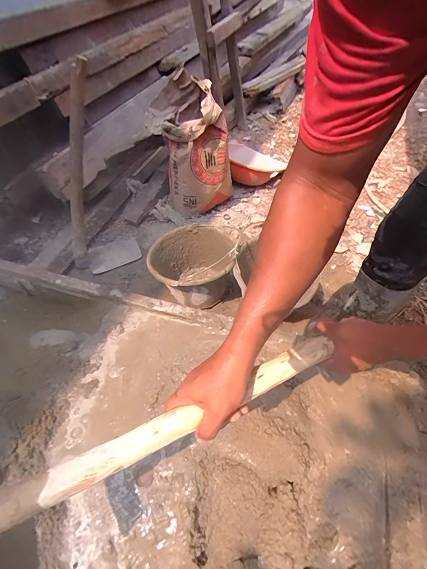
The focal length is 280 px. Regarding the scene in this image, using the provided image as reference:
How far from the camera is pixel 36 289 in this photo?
1.07m

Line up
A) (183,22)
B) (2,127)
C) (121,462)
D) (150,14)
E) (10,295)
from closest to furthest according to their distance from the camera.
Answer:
(121,462) < (2,127) < (10,295) < (150,14) < (183,22)

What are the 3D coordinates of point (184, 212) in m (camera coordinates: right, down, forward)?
(-0.142, -0.349, 1.381)

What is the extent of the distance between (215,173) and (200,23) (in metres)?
0.86

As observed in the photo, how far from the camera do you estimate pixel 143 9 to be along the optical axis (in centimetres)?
177.6

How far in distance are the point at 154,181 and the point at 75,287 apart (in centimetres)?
76.0

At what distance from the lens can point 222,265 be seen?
35.12 inches

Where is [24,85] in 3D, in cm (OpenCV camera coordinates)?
(-72.9, -76.5, 109.3)

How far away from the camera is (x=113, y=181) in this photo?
1.40 metres

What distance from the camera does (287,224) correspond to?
345mm

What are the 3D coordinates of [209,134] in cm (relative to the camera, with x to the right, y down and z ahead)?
(-1.6, -61.9, 117.2)

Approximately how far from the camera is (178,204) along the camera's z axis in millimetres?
1364

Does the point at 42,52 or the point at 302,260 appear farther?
the point at 42,52

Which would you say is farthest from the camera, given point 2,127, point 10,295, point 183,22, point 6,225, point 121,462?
point 183,22

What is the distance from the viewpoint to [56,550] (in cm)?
58.2

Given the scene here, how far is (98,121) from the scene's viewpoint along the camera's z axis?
139.3 centimetres

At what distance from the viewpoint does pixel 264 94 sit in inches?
88.73

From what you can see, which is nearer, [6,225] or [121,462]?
[121,462]

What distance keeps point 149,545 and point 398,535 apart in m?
0.51

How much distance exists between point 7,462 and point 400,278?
1.03 meters

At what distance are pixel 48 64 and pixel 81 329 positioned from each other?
4.216 ft

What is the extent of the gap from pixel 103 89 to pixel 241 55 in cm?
132.2

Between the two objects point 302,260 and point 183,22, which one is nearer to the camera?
point 302,260
